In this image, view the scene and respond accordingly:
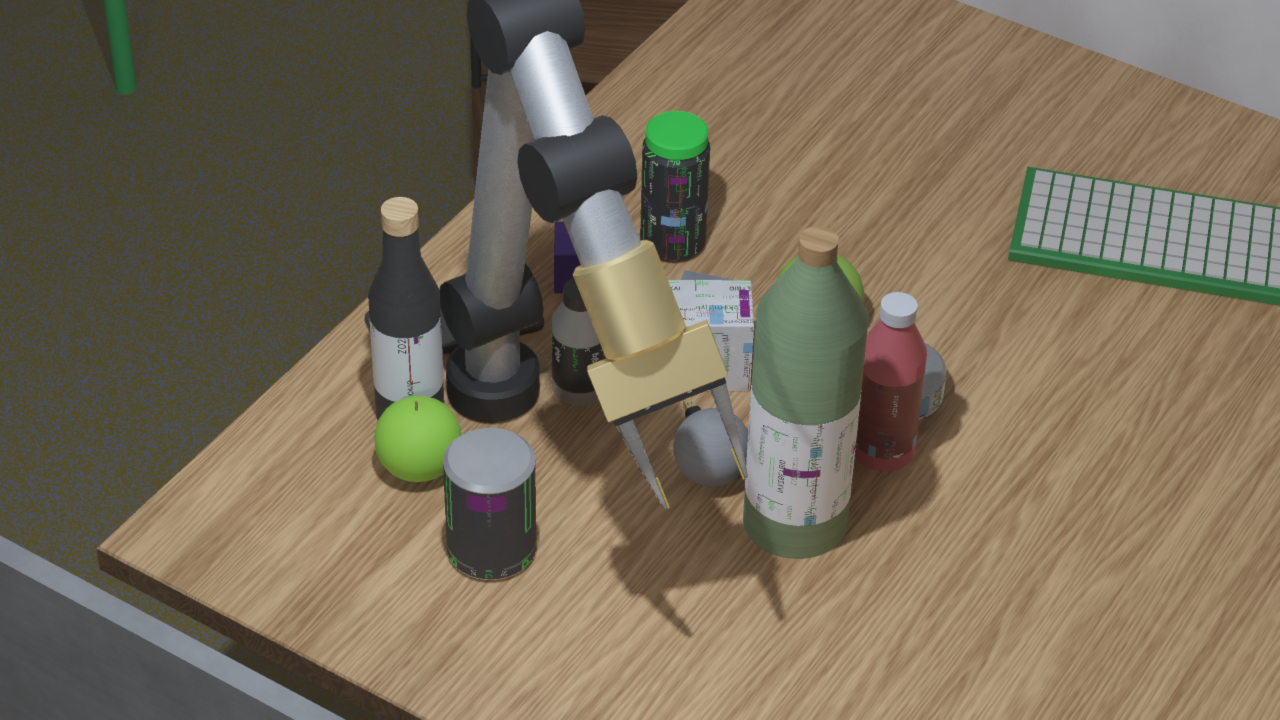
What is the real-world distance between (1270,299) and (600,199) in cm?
77.8

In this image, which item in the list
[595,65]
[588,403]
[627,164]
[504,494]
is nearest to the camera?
[627,164]

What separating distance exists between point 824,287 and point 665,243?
44.2 centimetres

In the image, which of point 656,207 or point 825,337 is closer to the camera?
point 825,337

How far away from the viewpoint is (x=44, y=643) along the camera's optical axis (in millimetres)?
2105

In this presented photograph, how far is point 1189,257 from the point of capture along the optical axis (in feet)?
8.246

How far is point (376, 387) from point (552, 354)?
0.157 metres

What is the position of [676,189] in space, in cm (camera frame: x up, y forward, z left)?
(15.4, 245.5, -3.3)

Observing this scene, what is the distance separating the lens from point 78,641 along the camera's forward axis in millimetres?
2072

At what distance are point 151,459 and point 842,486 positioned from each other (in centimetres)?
123.2

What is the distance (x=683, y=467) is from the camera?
2.281 meters

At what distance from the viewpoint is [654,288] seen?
2017 mm

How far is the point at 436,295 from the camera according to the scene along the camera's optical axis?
2.266 metres

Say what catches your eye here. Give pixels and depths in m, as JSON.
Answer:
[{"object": "bottle", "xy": [574, 349], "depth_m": 2.332}]

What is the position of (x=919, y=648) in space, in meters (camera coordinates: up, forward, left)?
(-0.232, 2.179, -0.225)

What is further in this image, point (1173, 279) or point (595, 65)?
point (595, 65)

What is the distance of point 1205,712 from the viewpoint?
2137mm

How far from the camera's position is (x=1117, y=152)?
8.704ft
